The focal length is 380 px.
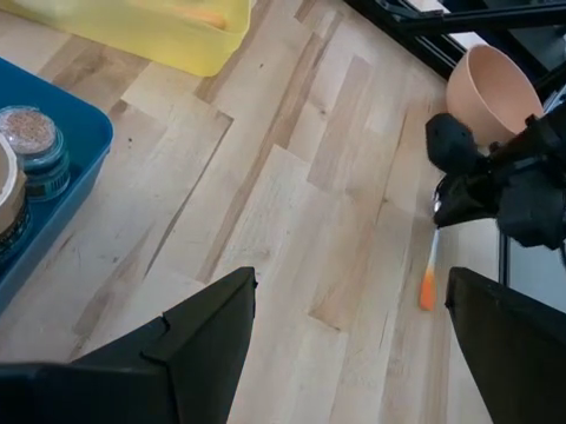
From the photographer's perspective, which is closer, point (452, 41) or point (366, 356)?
point (366, 356)

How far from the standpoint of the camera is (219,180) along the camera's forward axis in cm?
34.0

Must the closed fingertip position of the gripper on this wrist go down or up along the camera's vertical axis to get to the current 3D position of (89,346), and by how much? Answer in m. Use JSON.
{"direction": "down", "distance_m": 0.067}

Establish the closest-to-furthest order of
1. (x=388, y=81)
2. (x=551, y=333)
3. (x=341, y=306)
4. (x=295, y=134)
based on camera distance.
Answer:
(x=551, y=333)
(x=341, y=306)
(x=295, y=134)
(x=388, y=81)

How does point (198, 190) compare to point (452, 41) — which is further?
point (452, 41)

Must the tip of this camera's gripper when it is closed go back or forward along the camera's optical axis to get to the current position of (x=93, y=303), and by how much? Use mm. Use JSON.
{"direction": "forward", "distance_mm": 159}

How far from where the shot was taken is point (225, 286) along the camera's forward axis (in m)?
0.092

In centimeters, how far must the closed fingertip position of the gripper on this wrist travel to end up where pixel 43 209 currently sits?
22.2

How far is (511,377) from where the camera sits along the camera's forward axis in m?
0.073

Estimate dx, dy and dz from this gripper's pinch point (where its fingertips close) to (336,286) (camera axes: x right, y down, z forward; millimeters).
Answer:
(29, 49, 239)

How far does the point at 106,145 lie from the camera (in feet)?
0.793

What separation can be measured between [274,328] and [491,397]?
0.240m

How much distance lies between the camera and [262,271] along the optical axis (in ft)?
1.062

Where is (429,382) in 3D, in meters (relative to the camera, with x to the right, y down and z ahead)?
(0.140, 0.162, 0.348)

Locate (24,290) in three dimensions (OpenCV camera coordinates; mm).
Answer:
(-162, 49, 255)

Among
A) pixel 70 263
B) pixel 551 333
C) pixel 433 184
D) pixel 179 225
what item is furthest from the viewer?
pixel 433 184

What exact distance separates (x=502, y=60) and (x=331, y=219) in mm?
370

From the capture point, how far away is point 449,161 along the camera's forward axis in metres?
0.328

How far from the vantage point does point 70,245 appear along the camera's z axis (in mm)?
274

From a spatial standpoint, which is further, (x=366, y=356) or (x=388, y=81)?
(x=388, y=81)

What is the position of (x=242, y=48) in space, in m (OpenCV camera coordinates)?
(-0.042, -0.172, 0.409)

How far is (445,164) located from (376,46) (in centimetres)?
26.1

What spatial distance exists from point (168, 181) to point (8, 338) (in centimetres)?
14.5

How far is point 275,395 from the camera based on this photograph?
28.9 centimetres

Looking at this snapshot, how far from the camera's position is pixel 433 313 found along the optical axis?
381mm

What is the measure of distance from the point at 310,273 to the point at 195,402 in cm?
27.6
